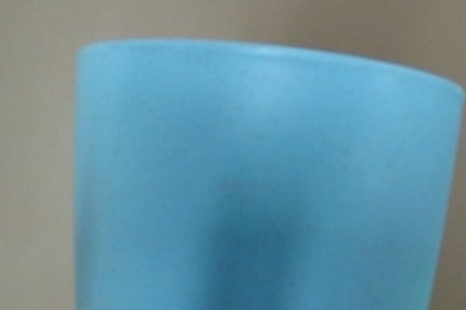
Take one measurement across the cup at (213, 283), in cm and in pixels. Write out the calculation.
True size ≈ 6.6 cm
Endpoints: (76, 283), (432, 283)
Size in the image = 432 − 76 = 356 px
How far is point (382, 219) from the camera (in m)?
0.093
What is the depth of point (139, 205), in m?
0.087
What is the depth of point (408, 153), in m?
0.093
